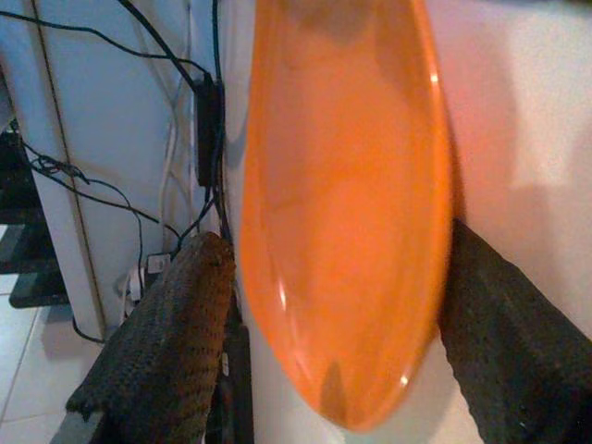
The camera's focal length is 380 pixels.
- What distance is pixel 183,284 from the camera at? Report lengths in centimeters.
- 7.5 cm.
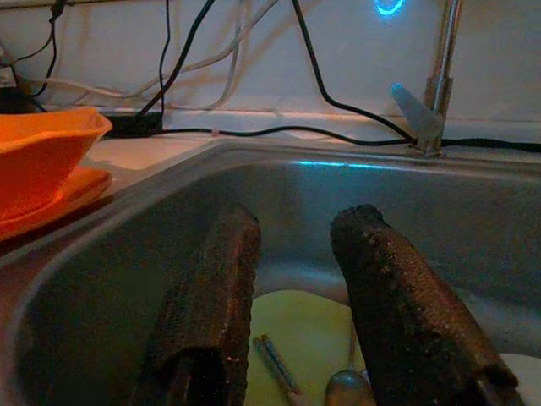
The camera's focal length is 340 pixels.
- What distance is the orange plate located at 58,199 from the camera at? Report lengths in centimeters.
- 25.1 cm.
